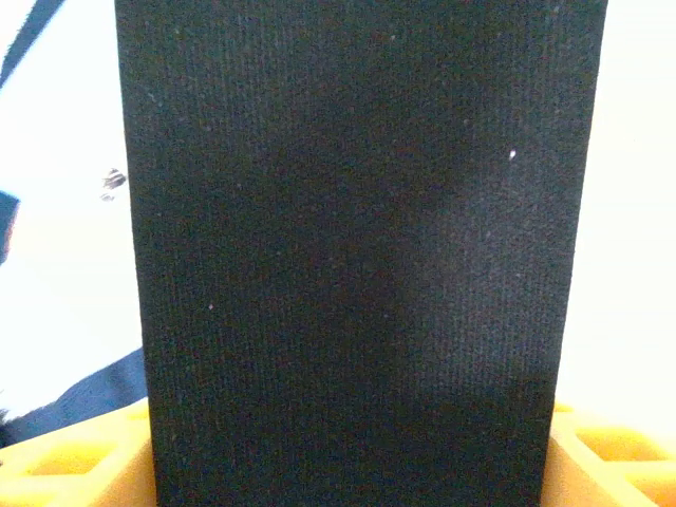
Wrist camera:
Does the flat dark navy book at pixel x=350, y=233 or pixel x=31, y=405 sit farther from the camera?
pixel x=31, y=405
How far off is pixel x=332, y=303 from whoever took this picture?
approximately 0.060 m
how far away is pixel x=329, y=335 from the camera in this shot
approximately 0.061 m
In this image, which is closer: pixel x=47, y=214 or pixel x=93, y=463?
pixel x=93, y=463
Depth-wise, pixel x=14, y=155 or pixel x=656, y=336: which comes first?
pixel x=656, y=336
How far are the flat dark navy book at pixel x=350, y=233 and pixel x=329, y=335 from each other?
approximately 0.015 m
